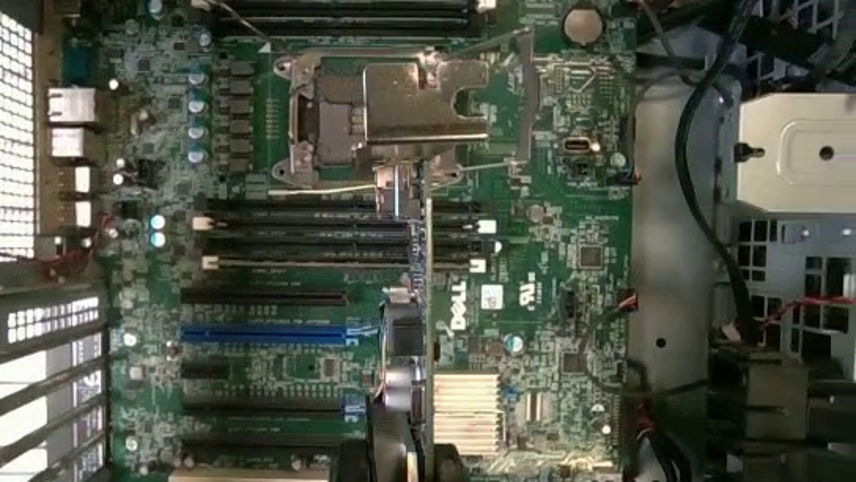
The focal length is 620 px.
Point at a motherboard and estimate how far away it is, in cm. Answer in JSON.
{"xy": [263, 77], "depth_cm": 33.2}
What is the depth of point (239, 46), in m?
0.332
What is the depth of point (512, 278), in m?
0.333
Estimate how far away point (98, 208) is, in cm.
33.0
